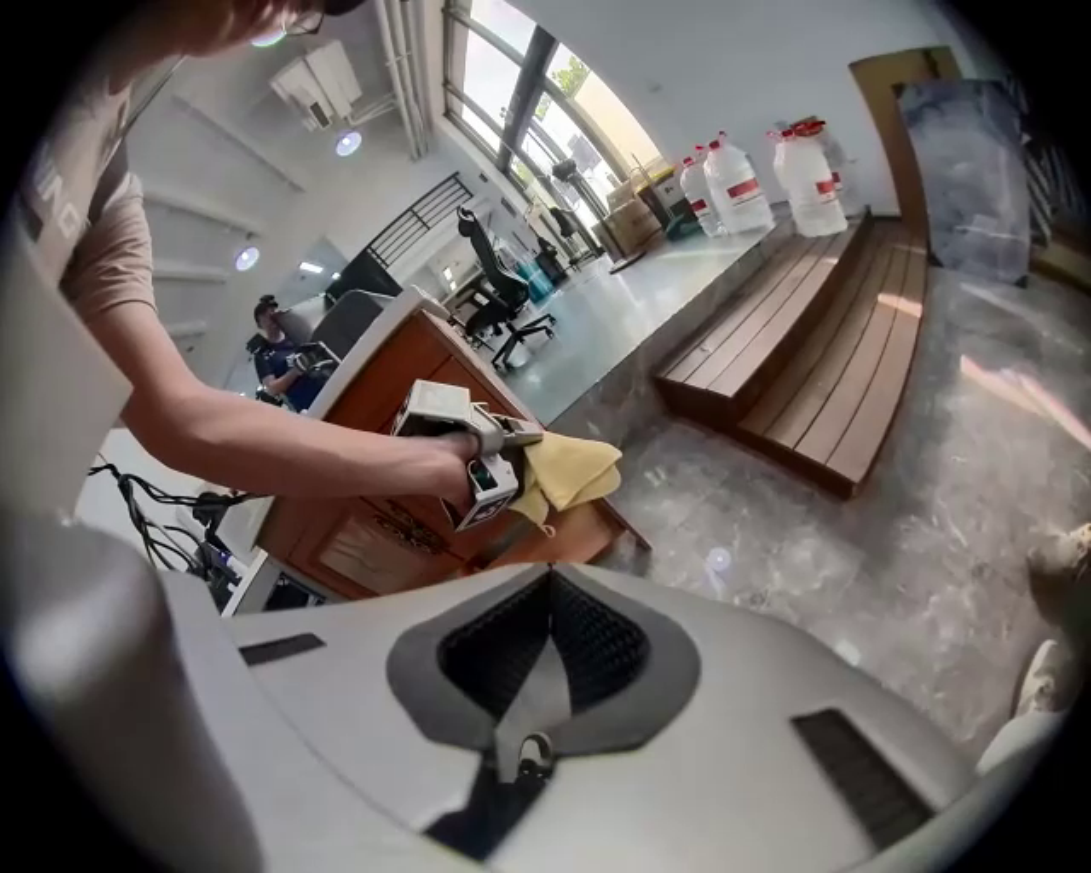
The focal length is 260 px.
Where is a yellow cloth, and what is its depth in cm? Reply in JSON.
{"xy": [570, 471], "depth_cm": 36.9}
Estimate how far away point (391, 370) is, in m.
0.310
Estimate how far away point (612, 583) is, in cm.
8.8
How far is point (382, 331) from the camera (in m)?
0.274
